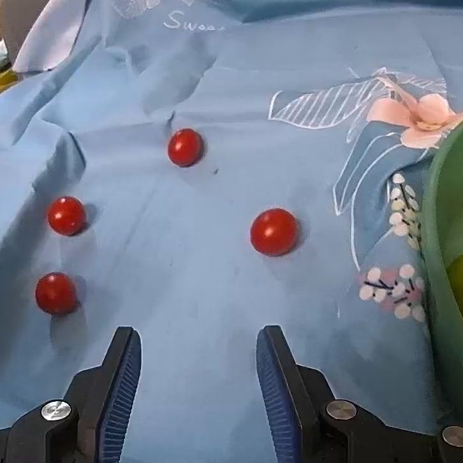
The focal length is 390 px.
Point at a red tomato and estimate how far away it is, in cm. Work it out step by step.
Location: (273, 231)
Endpoints: (273, 208), (273, 256)
Size in the image = 256 - 208 = 48 px
True size ~ 2.8 cm
Distance from the camera = focal length * true size / size in the image = 390 * 2.8 / 48 = 22.8 cm
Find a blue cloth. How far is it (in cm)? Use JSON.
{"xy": [323, 92], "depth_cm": 27.9}
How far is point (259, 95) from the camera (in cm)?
30.3
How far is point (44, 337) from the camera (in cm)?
24.5
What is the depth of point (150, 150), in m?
0.333
